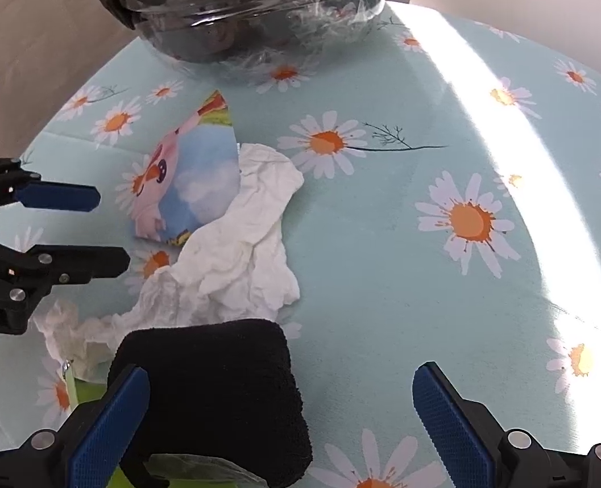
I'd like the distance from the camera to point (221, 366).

About 4.4 inches.

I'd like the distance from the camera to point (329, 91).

About 9.9 inches.

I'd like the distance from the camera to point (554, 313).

About 5.9 inches.

